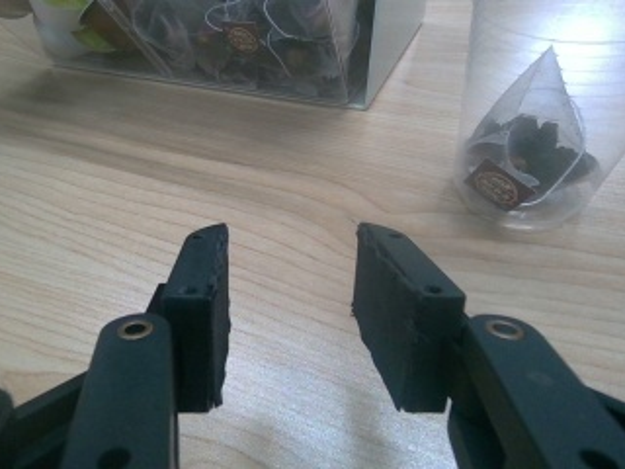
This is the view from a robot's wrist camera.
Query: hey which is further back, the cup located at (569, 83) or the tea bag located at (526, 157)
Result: the tea bag
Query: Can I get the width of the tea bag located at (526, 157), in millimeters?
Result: 41 mm
